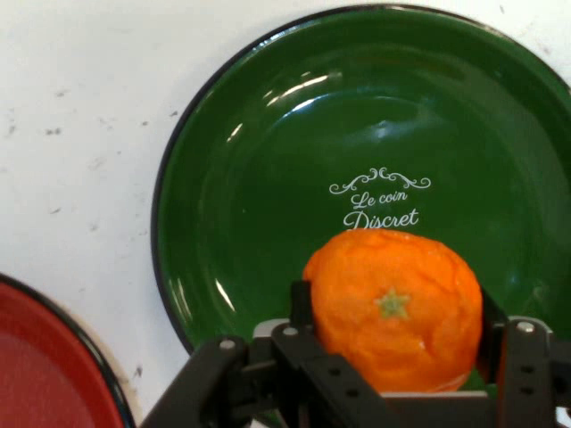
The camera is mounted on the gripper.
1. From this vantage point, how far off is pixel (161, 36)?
Pixel (161, 36) sits about 0.332 metres away.
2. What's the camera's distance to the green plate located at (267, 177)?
The depth is 0.299 metres.
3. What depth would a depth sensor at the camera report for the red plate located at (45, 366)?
0.274 metres, roughly.
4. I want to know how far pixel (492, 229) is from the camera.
That's 0.283 metres.
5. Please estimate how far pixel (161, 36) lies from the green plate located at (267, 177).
roughly 0.115 metres
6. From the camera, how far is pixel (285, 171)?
Roughly 0.300 metres from the viewpoint.
